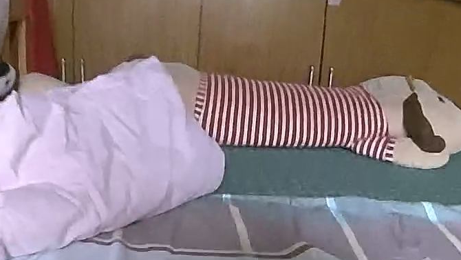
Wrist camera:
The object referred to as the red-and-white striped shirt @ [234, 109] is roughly 51 cm long.
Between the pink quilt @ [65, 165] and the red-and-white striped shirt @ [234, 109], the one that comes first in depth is the pink quilt.
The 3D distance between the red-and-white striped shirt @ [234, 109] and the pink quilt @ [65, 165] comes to 54 cm.
